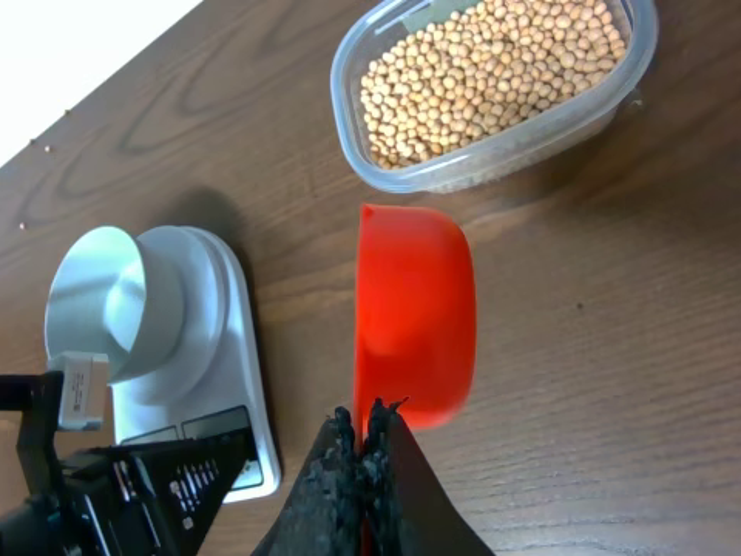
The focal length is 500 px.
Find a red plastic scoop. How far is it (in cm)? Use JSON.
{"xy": [417, 309], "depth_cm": 11.1}
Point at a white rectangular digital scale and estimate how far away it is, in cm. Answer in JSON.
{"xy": [223, 355], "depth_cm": 36.5}
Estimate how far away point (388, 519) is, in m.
0.06
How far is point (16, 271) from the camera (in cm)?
59.3
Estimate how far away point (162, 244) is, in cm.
39.7
